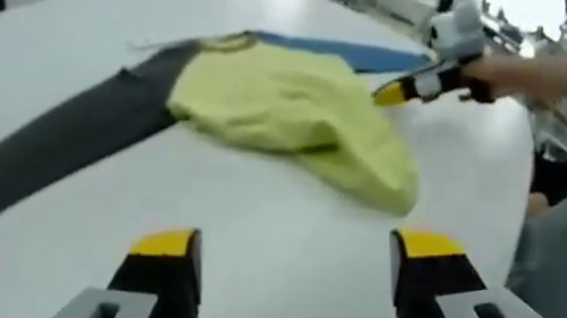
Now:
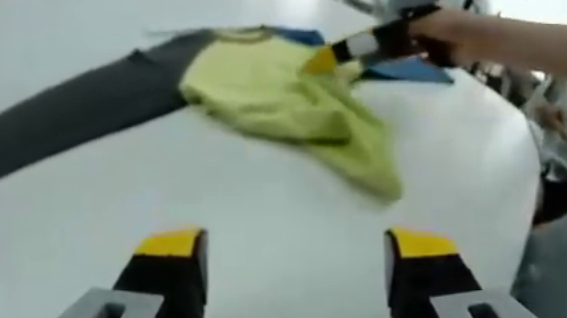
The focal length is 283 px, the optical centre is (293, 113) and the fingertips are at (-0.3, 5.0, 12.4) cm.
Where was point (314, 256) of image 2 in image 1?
[311, 265]
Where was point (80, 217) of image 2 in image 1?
[82, 242]
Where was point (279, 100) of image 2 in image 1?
[266, 111]
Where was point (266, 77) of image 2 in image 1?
[253, 87]
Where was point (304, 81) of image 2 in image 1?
[291, 88]
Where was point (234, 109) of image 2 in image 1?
[222, 123]
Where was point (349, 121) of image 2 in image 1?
[339, 127]
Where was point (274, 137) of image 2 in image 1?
[264, 149]
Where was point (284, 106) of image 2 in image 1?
[272, 117]
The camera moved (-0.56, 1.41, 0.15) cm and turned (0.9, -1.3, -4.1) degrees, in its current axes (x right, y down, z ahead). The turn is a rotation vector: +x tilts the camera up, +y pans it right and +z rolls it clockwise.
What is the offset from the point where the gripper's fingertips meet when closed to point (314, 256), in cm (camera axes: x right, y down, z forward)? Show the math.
Same point in image 1: (311, 265)
Lens distortion: too large to triangulate
Estimated depth ≈ 18.5 cm
Right of the camera ≈ 1.5 cm
Down from the camera ≈ 10.3 cm
From the fingertips = (right, down, depth) - fingertips = (1.5, 10.3, 18.5) - (-0.3, 5.0, 12.4) = (1.8, 5.3, 6.1) cm
Would the fingertips close on that exact spot? no
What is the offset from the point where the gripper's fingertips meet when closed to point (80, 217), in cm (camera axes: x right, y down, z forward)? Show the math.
Same point in image 1: (82, 242)
Lens distortion: too large to triangulate
Estimated depth ≈ 15.2 cm
Right of the camera ≈ -15.6 cm
Down from the camera ≈ 7.6 cm
From the fingertips = (right, down, depth) - fingertips = (-15.6, 7.6, 15.2) - (-0.3, 5.0, 12.4) = (-15.3, 2.6, 2.8) cm
Would the fingertips close on that exact spot? no
